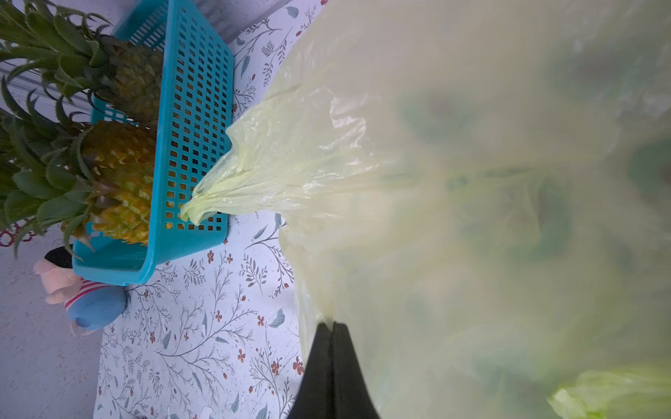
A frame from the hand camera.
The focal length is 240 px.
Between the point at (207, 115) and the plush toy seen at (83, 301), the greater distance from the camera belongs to the plush toy seen at (83, 301).
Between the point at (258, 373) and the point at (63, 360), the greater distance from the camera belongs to the point at (63, 360).
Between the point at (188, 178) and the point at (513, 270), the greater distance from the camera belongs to the point at (188, 178).
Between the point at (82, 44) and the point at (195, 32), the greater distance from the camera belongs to the point at (195, 32).
